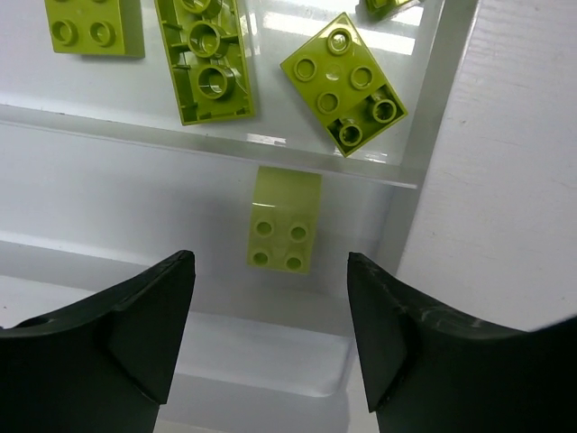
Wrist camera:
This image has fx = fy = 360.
Q: If the picture were mirrored top-to-bottom, would the lone lime brick at (287, 221) then sit nearer the top edge than the divider at (135, 130)?
A: yes
Q: In the camera's image, would moving the lone lime brick at (287, 221) straight to the right head it toward the divider at (135, 130)?
A: no
Q: Which way should the camera turn, right or left, for the divider at (135, 130) to still be visible after whatever is at the centre of the current view has left the frame?
A: left
Q: A scanner reads this picture one horizontal line at a time, beginning with the bottom line. Which of the divider at (135, 130) or the lone lime brick at (287, 221) does it reach first?
A: the lone lime brick
